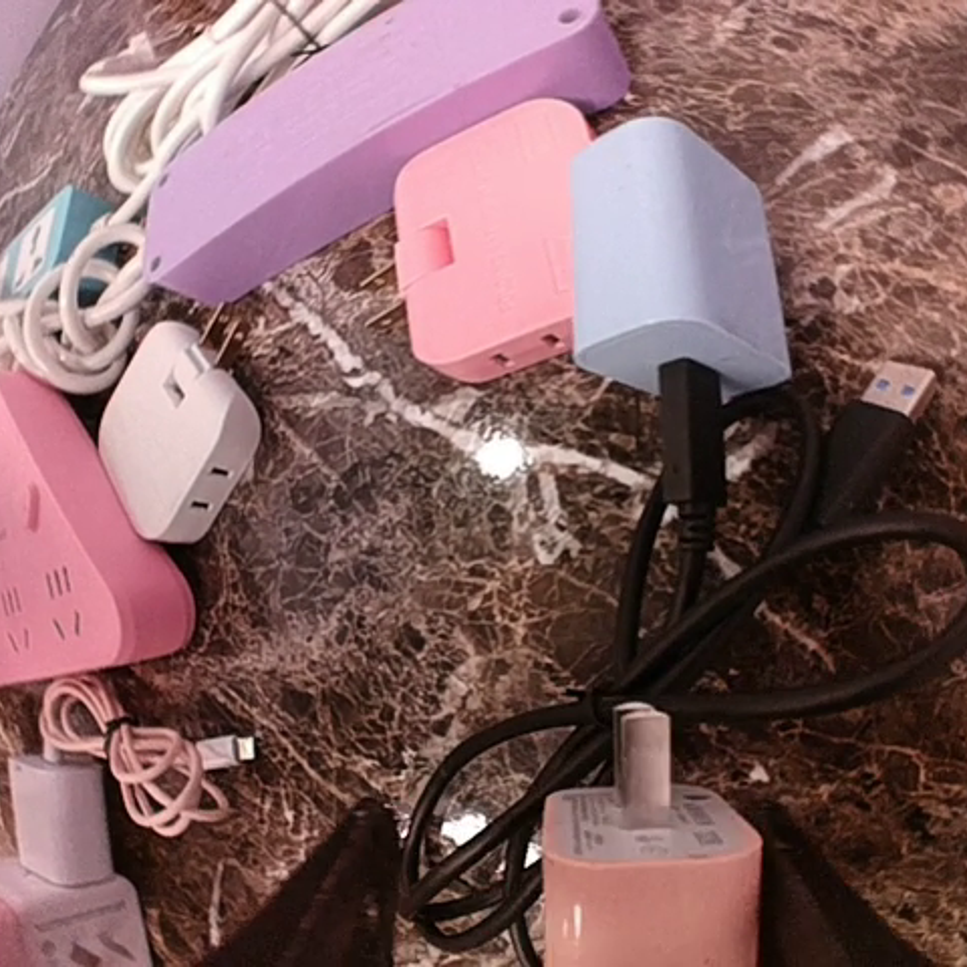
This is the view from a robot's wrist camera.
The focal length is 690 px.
[request] Work out how far left or right the white plug at <180, 424> is from the claw. I need it in centimeters.
[reply] Left: 11.8 centimetres.
[request] how far away is the white plug at <180, 424> from the camera in this shot
I need it in centimeters.
[reply] 18.6 centimetres.
